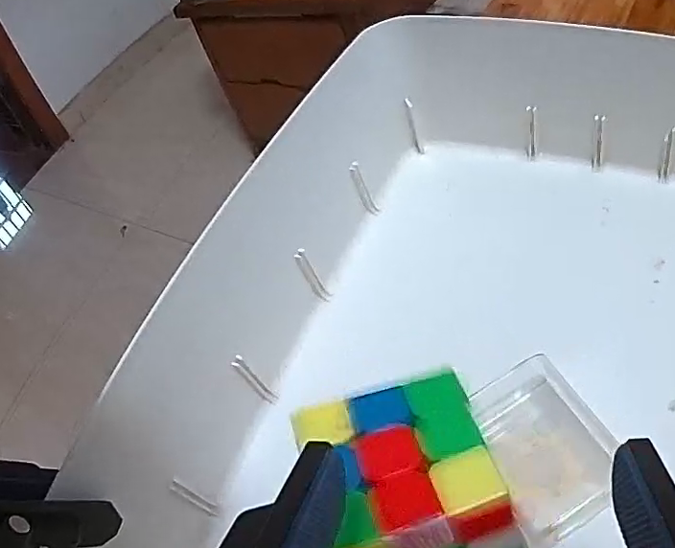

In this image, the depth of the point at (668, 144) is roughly 26.9cm.
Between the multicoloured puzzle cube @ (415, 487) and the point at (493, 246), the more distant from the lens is the point at (493, 246).
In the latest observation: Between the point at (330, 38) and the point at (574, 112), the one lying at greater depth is the point at (330, 38).
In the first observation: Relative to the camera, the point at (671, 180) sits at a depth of 28.2cm.
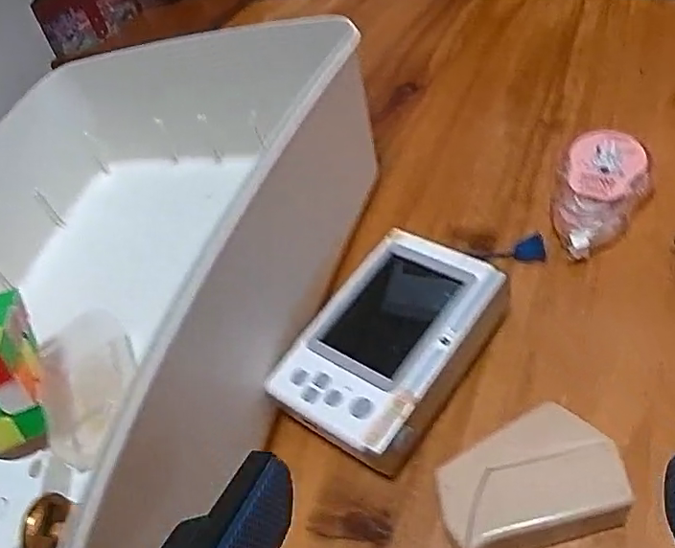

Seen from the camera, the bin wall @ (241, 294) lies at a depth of 20.6cm.
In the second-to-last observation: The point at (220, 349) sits 24.7cm from the camera.
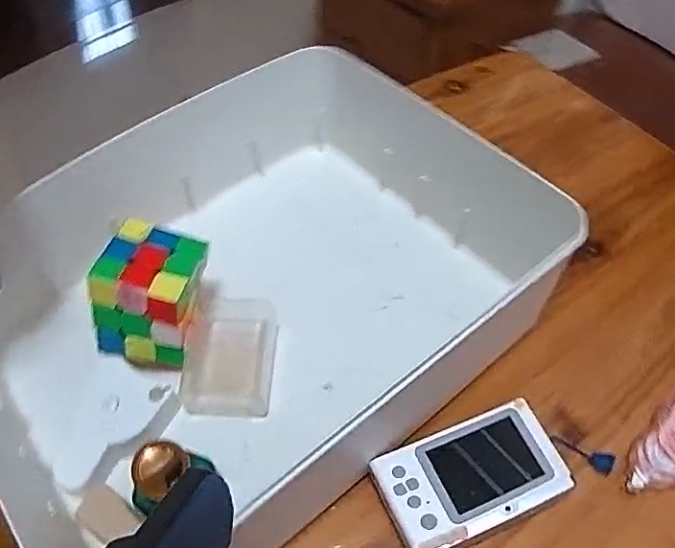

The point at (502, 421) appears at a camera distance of 29.3cm.
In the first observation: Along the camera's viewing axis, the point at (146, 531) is 21.6cm out.
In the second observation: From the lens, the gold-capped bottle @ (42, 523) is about 19.0cm away.
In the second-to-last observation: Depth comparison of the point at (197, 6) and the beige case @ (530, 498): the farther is the point at (197, 6).
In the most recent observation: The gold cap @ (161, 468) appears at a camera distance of 26.4cm.
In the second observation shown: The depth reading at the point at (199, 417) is 18.8cm.
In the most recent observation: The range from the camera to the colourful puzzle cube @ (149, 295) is 30.4cm.
